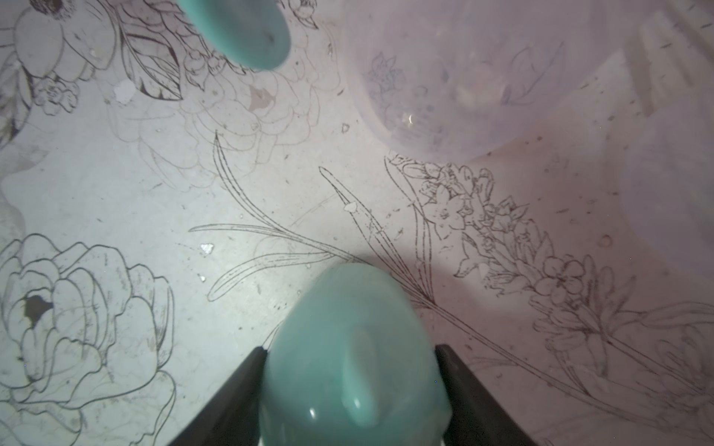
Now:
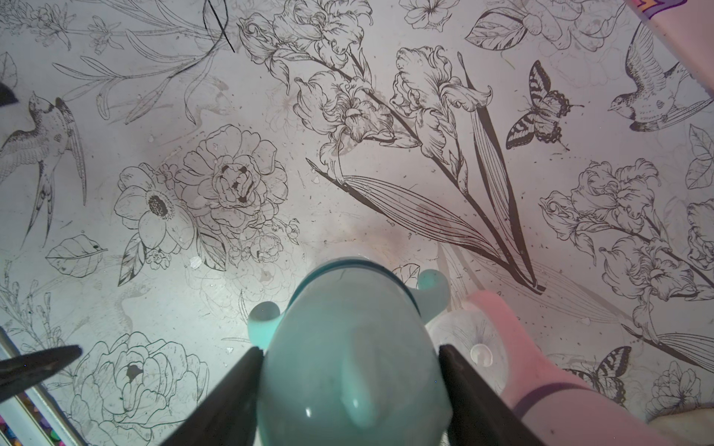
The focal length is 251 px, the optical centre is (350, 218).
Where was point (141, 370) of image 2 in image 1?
[49, 304]
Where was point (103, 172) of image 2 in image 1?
out of view
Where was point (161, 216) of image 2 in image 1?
[52, 15]
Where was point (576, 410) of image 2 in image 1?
out of view
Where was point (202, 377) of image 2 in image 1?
[160, 305]
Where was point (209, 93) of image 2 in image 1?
out of view
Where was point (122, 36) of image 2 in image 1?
out of view
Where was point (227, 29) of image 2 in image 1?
out of view
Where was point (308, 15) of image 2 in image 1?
out of view
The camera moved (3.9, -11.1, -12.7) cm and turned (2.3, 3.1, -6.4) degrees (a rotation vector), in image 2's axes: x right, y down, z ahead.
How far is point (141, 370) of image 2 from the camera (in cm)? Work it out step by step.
Match in image 1: (49, 304)
Lens distortion: small, but non-square pixels can throw off triangulation
Depth by eye: about 24.7 cm
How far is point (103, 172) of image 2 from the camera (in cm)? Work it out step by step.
Match in image 1: out of view, so can't triangulate
Depth by eye: about 25.8 cm
